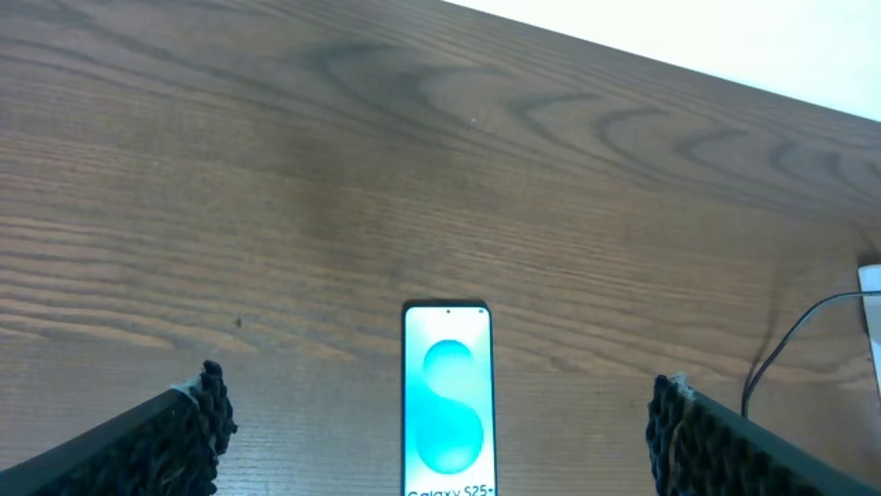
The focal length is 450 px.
### How far ahead of the fingertips is the phone near (448, 390), measured along the gripper's pointing direction in centimetres? Round it. Don't use digits.
twenty centimetres

